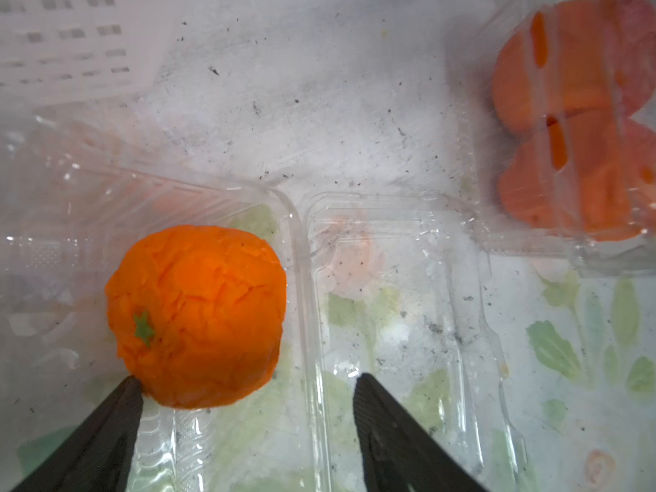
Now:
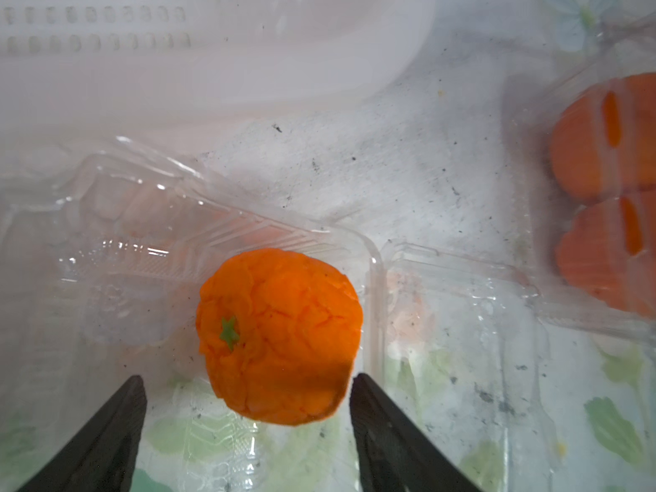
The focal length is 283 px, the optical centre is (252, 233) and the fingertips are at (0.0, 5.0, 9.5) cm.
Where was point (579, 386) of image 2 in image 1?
[521, 312]
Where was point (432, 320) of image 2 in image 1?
[380, 259]
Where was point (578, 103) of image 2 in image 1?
[512, 37]
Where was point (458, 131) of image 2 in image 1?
[402, 71]
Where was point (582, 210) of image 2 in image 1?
[521, 145]
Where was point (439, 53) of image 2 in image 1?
out of view
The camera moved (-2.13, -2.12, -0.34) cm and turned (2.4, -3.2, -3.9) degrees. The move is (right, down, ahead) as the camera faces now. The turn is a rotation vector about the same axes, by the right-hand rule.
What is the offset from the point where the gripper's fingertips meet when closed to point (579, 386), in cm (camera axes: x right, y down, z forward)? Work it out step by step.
In image 1: (521, 312)
Lens distortion: small, but non-square pixels can throw off triangulation
Depth by eye: about 18.0 cm
Right of the camera: about 20.9 cm
Down from the camera: about 9.2 cm
From the fingertips = (right, down, depth) - fingertips = (20.9, 9.2, 18.0) - (0.0, 5.0, 9.5) = (20.9, 4.2, 8.5) cm
Between the fingers? no
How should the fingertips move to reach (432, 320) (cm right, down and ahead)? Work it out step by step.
In image 1: (380, 259)
Lens distortion: small, but non-square pixels can throw off triangulation
Depth by eye: about 16.6 cm
Right of the camera: about 10.6 cm
Down from the camera: about 4.8 cm
From the fingertips = (right, down, depth) - fingertips = (10.6, 4.8, 16.6) - (0.0, 5.0, 9.5) = (10.6, -0.2, 7.1) cm
Between the fingers? no
